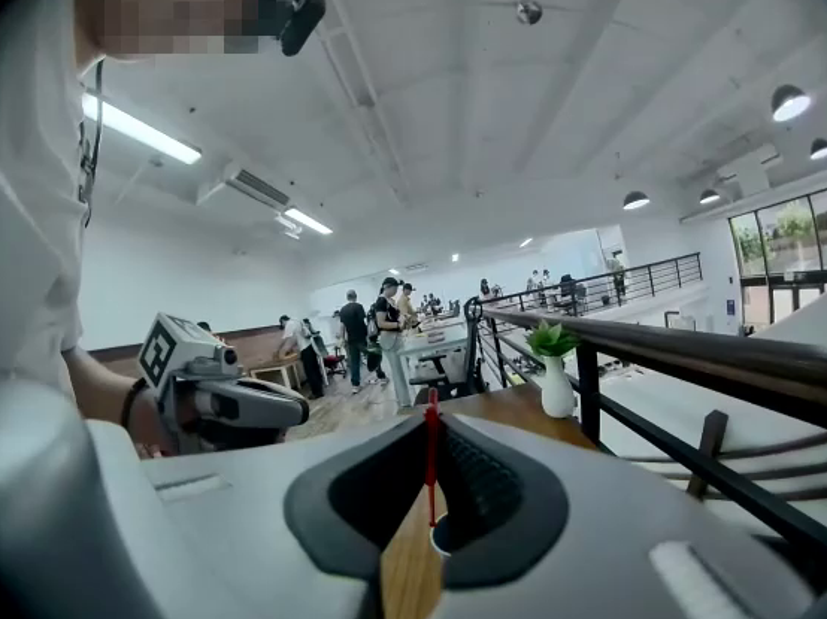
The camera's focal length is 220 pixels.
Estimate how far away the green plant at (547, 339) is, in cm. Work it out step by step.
Actual size ≈ 15.0 cm
Opposite edges: (527, 339), (578, 339)
Apparent size = 578 - 527 = 51 px
Distance = focal length · actual size / apparent size = 220 · 15.0 / 51 = 64.7 cm
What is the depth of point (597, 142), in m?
3.14
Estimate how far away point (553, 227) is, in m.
4.47
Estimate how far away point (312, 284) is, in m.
4.88
